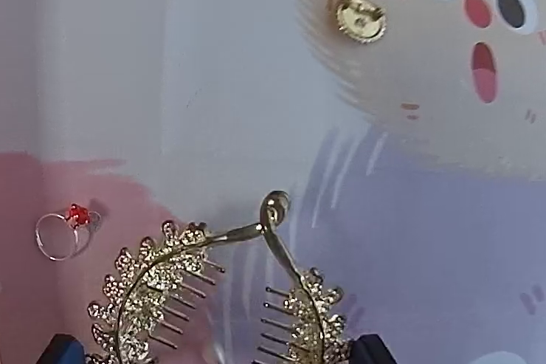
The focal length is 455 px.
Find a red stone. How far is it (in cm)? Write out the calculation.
Location: (65, 231)
Edges: (61, 211), (77, 254)
Span in pixels = √((77 − 61)² + (254 − 211)²) = 46 px
True span ≈ 1.6 cm
Distance from the camera = focal length × true span ÷ span in pixels = 455 × 1.6 ÷ 46 = 15.8 cm
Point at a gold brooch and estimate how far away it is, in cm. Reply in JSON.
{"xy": [360, 21], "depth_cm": 15.1}
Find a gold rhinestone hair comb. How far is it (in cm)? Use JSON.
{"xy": [219, 342], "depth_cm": 15.7}
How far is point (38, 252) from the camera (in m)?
0.149
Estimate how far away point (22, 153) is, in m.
0.147
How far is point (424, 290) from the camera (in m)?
0.163
